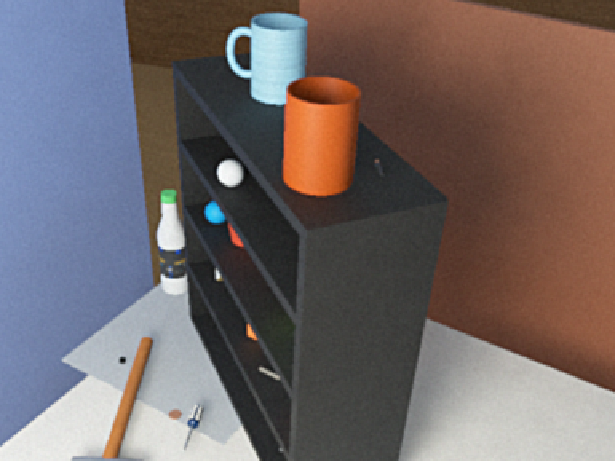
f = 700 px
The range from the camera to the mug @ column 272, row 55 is ninety-eight centimetres.
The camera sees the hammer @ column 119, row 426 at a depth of one hundred fifteen centimetres.
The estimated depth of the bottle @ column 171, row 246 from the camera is one hundred forty-three centimetres.
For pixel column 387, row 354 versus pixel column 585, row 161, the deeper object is pixel column 585, row 161.
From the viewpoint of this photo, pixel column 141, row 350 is one hundred thirty-one centimetres away.
